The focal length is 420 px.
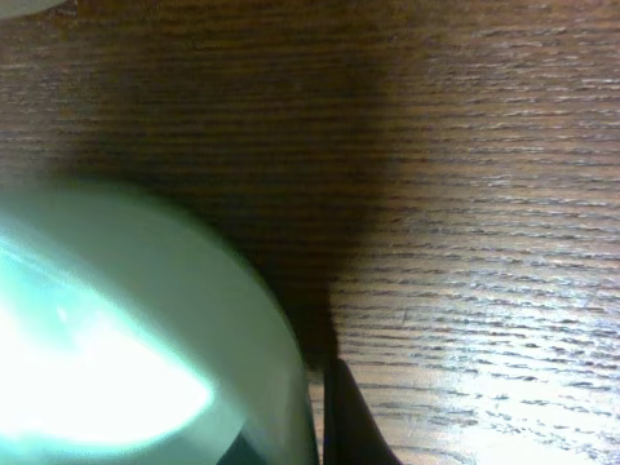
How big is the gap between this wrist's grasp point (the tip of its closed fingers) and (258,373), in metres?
0.012

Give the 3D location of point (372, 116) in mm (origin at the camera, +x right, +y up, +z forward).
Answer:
(12, 23, 84)

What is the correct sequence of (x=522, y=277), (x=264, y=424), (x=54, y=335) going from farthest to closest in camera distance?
(x=54, y=335) → (x=522, y=277) → (x=264, y=424)

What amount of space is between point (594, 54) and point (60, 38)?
0.348 ft

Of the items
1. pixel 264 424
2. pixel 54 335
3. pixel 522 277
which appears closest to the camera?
pixel 264 424

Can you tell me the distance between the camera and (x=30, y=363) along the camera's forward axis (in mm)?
118

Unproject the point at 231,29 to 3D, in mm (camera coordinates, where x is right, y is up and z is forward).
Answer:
(-16, 40, 82)

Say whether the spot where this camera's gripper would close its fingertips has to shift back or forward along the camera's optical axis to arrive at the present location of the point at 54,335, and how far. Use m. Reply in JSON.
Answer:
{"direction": "forward", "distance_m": 0.018}

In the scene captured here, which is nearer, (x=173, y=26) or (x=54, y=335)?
(x=173, y=26)

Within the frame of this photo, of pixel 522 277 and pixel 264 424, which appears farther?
pixel 522 277

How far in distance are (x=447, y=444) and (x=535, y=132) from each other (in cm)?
7.6

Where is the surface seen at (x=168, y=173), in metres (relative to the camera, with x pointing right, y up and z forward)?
(-0.032, 0.013, 0.093)

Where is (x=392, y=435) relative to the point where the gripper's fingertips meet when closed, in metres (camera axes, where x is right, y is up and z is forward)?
(0.023, -0.017, 0.011)

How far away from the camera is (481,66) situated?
7.8cm

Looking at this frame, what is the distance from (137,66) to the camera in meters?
0.087

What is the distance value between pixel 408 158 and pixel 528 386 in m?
0.060

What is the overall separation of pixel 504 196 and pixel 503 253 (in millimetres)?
12

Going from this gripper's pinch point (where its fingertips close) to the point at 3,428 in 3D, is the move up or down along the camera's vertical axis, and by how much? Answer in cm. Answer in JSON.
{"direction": "down", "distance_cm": 2.5}

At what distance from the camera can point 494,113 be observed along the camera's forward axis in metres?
0.080

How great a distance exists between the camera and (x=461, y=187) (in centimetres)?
8.5

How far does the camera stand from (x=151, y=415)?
117 millimetres

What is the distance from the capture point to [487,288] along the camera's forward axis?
3.57 inches

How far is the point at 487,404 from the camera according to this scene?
0.099m

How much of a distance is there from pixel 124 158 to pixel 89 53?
23 mm

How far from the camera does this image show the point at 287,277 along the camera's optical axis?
97 millimetres

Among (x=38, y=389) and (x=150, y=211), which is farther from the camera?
(x=38, y=389)

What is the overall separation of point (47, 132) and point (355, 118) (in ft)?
0.233
